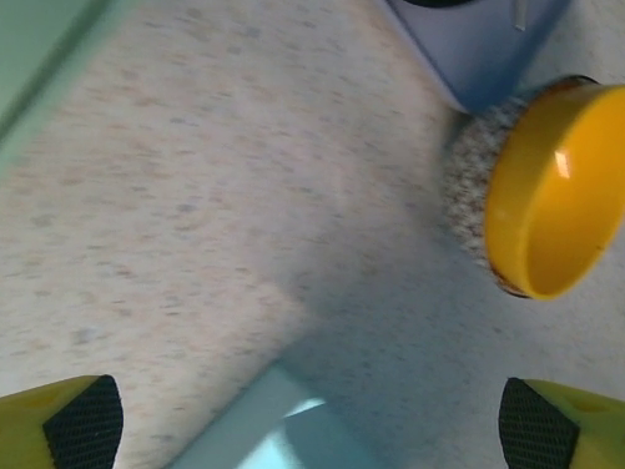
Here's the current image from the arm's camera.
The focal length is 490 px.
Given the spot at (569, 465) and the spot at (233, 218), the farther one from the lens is the spot at (233, 218).
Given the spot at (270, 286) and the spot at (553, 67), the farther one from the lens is the spot at (553, 67).
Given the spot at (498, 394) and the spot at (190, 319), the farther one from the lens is the spot at (498, 394).
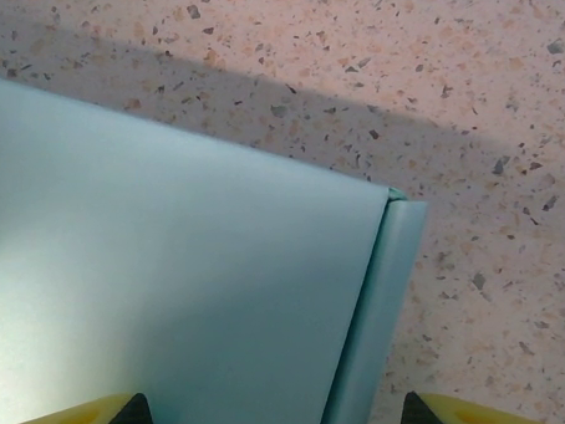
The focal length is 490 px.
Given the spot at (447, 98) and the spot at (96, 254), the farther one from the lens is the spot at (447, 98).
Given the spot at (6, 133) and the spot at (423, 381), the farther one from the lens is the spot at (423, 381).
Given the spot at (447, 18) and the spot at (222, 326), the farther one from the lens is the spot at (447, 18).
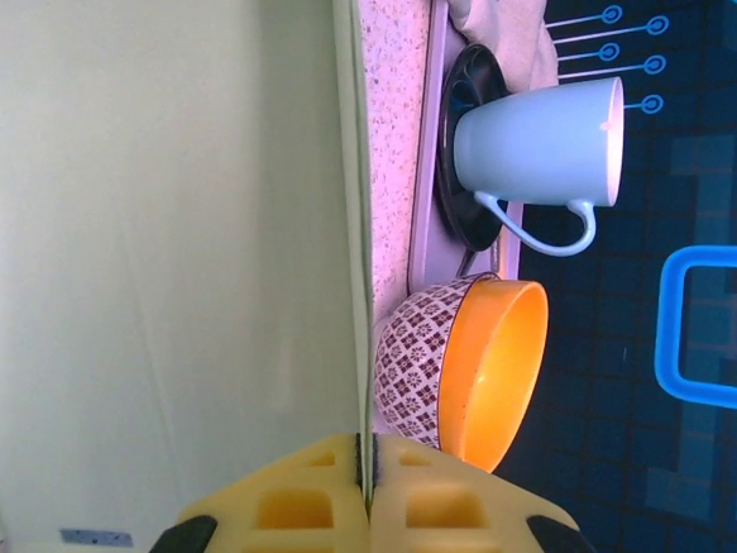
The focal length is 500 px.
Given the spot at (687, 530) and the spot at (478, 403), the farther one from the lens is the spot at (687, 530).
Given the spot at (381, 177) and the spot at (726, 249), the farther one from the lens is the spot at (726, 249).
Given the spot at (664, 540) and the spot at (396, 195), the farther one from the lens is the spot at (664, 540).
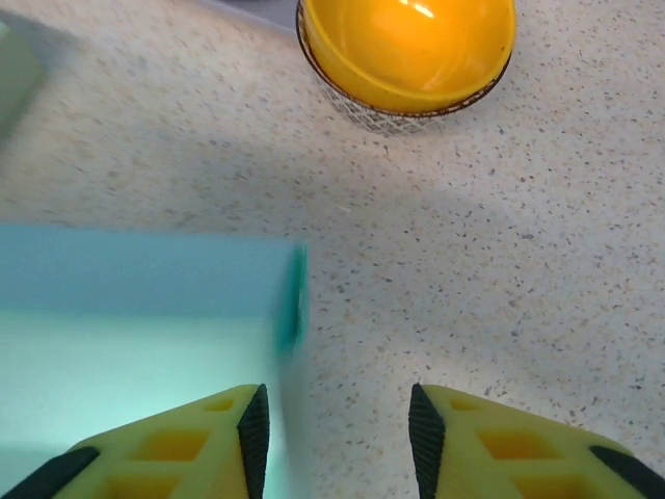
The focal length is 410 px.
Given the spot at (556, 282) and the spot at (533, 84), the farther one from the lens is the spot at (533, 84).
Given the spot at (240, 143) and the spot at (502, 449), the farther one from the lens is the spot at (240, 143).
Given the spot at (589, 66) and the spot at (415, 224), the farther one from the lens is the spot at (589, 66).
